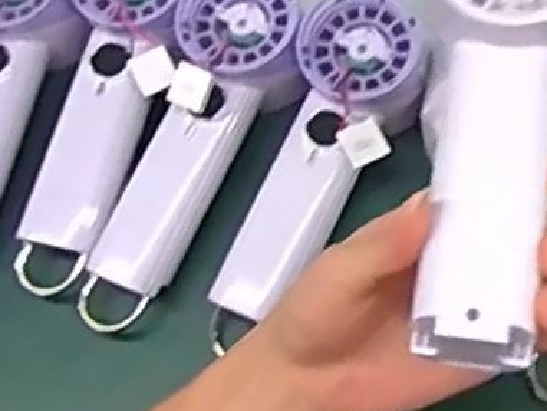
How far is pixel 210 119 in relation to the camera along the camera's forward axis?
489 millimetres

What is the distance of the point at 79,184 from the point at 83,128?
2.9cm

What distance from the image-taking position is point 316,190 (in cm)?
47.2

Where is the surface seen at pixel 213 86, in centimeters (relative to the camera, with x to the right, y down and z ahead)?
(-2.9, -5.9, 48.1)

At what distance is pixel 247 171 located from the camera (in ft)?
1.62

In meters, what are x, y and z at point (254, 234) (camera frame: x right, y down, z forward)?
(-0.008, 0.014, 0.475)

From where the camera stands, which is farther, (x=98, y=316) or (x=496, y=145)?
(x=98, y=316)

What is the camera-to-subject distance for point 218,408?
0.40 meters

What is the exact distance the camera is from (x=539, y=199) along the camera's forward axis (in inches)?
12.28

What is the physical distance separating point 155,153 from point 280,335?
14.5 centimetres

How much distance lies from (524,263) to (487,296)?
17 mm

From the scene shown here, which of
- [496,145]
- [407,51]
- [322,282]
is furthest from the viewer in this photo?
[407,51]

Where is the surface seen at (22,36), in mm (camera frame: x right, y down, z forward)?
(-127, -88, 517)

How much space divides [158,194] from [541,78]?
22.8 cm

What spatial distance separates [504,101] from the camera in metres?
0.32

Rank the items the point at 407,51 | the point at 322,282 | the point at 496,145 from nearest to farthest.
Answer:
the point at 496,145, the point at 322,282, the point at 407,51

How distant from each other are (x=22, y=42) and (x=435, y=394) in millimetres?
284

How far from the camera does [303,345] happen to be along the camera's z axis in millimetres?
377

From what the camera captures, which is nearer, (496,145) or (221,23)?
(496,145)

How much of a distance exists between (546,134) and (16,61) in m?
0.30

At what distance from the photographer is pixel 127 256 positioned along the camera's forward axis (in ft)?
1.62

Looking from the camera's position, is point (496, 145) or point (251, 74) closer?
point (496, 145)

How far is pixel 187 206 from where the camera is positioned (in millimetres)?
492
